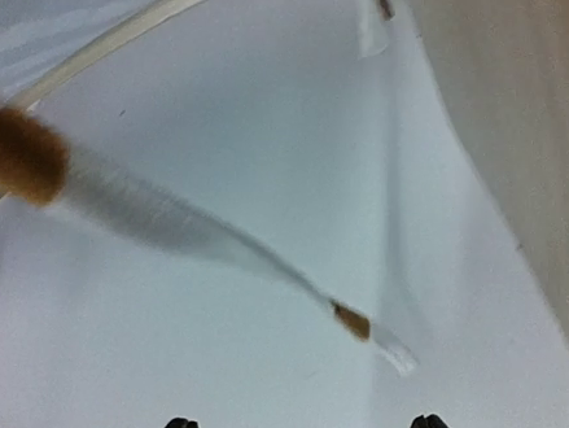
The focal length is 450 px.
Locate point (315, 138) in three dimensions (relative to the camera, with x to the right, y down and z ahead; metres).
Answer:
(0.024, -0.059, 0.340)

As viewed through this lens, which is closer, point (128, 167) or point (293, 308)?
point (293, 308)

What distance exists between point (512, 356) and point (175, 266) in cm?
25.6

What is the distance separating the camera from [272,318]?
0.301 meters

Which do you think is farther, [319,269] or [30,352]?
[30,352]

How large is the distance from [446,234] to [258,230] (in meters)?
0.136

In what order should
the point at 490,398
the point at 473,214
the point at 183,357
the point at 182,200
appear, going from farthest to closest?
the point at 182,200
the point at 183,357
the point at 473,214
the point at 490,398

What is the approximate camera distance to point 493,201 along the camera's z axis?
0.870 ft

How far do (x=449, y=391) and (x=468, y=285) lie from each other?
0.214 feet

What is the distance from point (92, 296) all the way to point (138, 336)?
0.072 meters

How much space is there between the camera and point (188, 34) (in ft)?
1.515

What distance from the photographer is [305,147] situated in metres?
0.341

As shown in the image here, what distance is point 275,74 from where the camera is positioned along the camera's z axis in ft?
1.253

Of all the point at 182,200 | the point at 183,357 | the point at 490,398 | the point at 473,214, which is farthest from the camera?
the point at 182,200

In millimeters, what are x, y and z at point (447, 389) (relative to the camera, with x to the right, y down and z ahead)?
(96, 104, 237)

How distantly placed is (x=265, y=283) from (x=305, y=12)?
0.259m

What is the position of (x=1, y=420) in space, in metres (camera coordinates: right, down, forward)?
(-0.310, 0.223, 0.383)

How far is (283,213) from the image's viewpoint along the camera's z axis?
12.90 inches

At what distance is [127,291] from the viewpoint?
364 millimetres

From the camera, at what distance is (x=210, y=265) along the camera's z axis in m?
0.338

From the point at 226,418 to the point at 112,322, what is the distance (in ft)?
0.455

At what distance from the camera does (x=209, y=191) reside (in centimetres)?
36.3

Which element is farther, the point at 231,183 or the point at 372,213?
the point at 231,183
